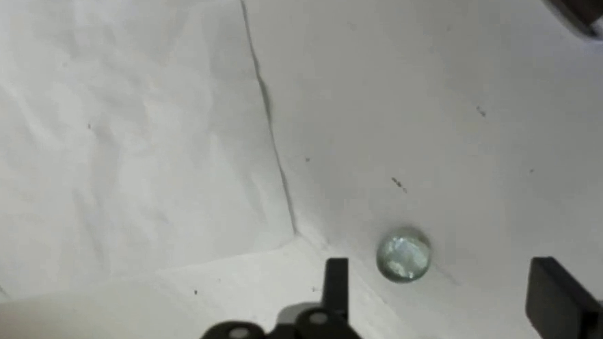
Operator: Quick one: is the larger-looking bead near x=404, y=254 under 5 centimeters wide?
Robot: Yep.
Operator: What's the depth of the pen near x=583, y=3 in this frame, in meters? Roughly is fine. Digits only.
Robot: 0.16
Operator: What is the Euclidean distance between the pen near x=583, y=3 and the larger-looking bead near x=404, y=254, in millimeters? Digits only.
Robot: 103
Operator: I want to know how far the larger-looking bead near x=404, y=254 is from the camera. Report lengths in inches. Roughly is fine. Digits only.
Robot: 8
